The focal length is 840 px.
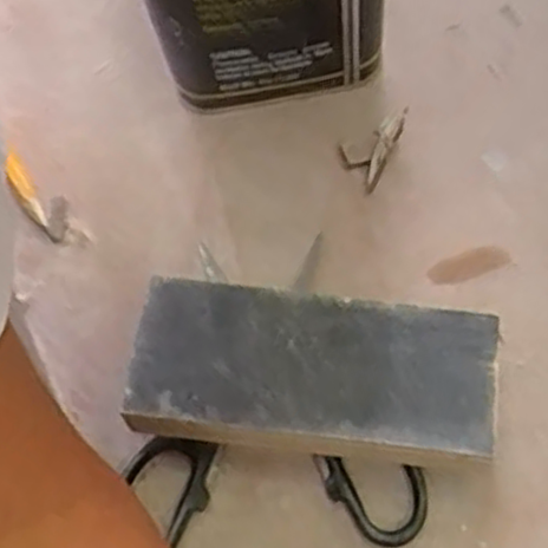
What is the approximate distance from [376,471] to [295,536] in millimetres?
36

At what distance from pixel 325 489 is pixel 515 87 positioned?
0.186m

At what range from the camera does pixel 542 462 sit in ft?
0.972

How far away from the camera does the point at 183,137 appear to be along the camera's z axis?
0.351 metres

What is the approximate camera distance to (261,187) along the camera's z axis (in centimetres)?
33.8

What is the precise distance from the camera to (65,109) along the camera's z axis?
1.177 feet

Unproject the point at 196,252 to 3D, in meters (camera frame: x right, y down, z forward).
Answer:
(-0.030, -0.008, 0.333)

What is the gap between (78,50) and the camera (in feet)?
1.207

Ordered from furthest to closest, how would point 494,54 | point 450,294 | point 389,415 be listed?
point 494,54 → point 450,294 → point 389,415

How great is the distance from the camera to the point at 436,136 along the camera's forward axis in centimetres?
34.4

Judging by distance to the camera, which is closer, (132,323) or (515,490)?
(515,490)

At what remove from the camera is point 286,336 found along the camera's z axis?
0.956 ft

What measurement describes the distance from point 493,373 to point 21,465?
159 millimetres

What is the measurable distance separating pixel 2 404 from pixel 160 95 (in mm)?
193

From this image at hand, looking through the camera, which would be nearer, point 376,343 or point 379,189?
point 376,343

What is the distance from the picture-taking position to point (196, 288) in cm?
30.1

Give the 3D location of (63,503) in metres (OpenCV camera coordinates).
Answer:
(-0.048, 0.052, 0.196)

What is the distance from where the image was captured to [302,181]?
33.7cm

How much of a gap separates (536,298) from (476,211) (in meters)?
0.042

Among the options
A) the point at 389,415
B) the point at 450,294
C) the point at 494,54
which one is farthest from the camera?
the point at 494,54

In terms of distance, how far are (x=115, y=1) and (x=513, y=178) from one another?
188mm

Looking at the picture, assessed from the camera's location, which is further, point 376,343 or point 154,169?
point 154,169

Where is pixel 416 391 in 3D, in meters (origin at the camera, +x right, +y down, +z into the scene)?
(0.048, 0.040, 0.279)
